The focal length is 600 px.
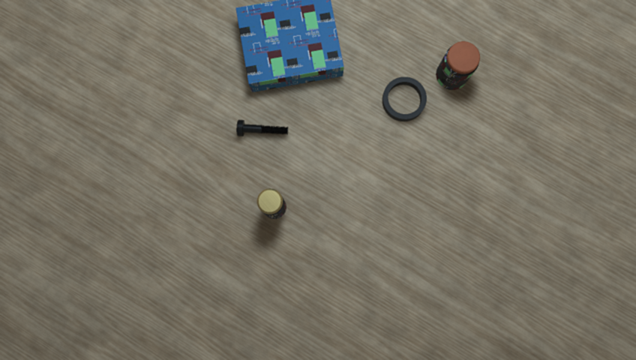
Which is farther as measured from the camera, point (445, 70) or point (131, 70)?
point (131, 70)

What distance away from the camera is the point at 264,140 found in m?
1.368

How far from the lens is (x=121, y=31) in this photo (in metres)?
1.408

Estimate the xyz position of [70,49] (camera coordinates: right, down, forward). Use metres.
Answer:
(-0.582, -0.308, 1.403)

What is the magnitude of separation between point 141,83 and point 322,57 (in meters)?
0.430

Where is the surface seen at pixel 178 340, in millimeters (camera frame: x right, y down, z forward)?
(-304, 352, 1304)

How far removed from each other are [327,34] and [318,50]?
0.042 metres

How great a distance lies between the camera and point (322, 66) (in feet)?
4.345

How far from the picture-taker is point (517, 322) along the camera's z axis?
1305 mm

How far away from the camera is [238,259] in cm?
132.9

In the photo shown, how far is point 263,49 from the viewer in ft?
4.366

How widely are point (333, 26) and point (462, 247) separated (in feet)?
1.875

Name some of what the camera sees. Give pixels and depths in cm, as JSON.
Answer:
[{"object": "bolt", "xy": [259, 129], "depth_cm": 134.3}, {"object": "jar", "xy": [457, 65], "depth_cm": 125.9}, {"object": "can", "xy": [271, 203], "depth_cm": 121.2}]

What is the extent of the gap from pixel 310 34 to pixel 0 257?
855 millimetres

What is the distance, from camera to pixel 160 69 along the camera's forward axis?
139.4cm

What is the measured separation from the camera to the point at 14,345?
1.305m
